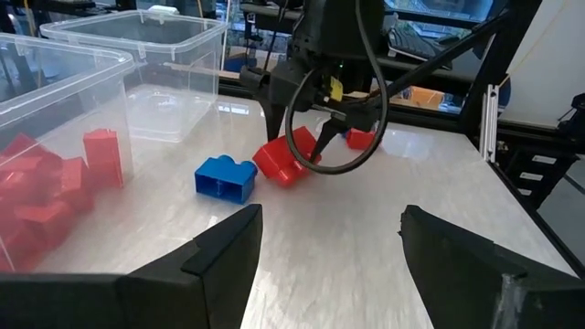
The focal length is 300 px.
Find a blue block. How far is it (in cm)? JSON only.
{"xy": [224, 177], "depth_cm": 34.6}
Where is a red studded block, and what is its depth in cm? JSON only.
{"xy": [101, 140], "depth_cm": 30.6}
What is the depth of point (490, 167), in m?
0.505
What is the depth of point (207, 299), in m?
0.062
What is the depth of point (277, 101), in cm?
32.1
